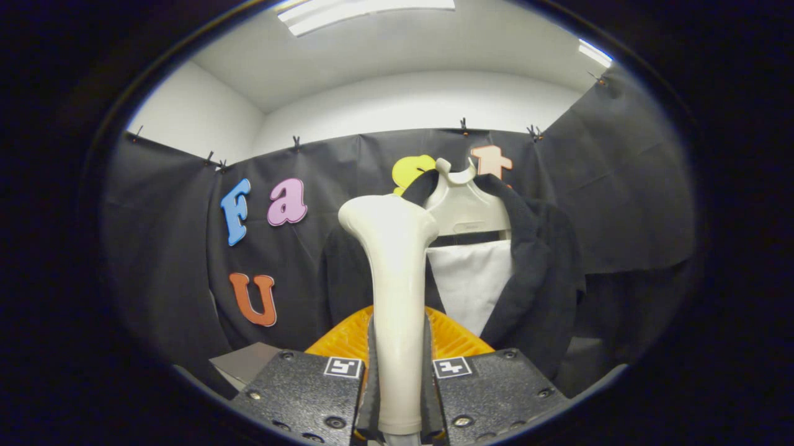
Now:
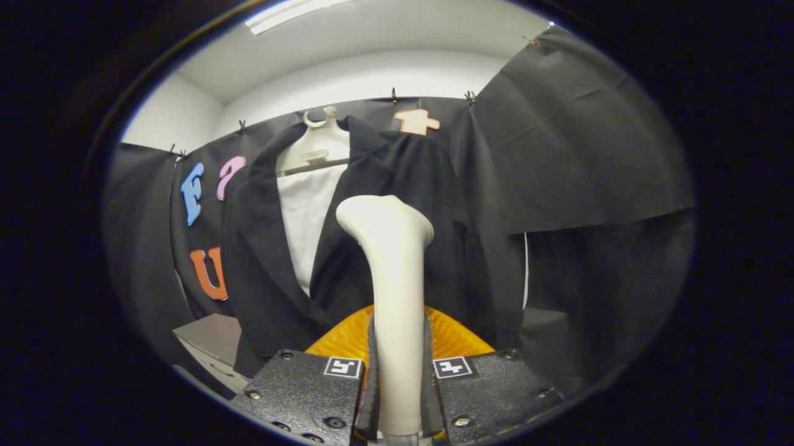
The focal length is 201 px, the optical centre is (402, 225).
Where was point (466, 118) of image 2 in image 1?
[532, 156]
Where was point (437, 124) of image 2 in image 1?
[509, 163]
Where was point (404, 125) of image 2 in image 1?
[481, 163]
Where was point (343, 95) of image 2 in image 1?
[411, 121]
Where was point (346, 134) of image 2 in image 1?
[493, 199]
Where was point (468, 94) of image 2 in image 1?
[531, 128]
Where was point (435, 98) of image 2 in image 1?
[505, 132]
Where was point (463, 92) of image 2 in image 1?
[526, 125]
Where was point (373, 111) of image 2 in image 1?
[446, 144]
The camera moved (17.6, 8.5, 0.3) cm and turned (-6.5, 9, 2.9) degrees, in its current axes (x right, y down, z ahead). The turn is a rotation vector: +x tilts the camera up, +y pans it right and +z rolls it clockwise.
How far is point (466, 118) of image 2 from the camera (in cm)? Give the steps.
In image 1: (532, 156)
Lens distortion: too large to triangulate
Depth by eye ≈ 77.5 cm
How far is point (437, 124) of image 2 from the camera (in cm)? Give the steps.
In image 1: (509, 163)
Lens distortion: too large to triangulate
Depth by eye ≈ 74.0 cm
